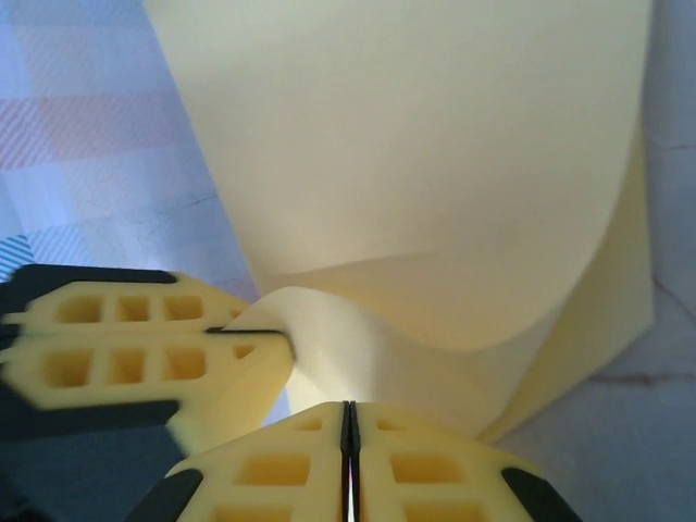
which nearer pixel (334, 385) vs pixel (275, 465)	pixel (275, 465)
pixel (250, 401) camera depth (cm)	10.6
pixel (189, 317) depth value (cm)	12.1
